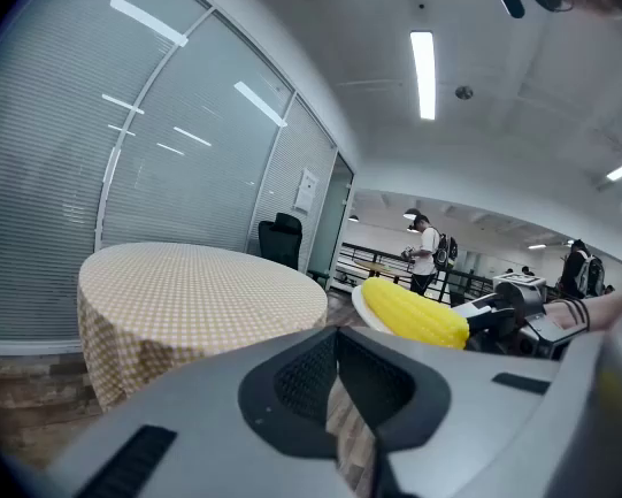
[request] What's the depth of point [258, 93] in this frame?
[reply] 1.19 m
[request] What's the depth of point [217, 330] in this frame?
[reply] 0.36 m
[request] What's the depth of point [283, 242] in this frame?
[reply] 1.73 m
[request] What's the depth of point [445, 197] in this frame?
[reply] 2.47 m
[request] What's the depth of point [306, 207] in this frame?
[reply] 2.26 m
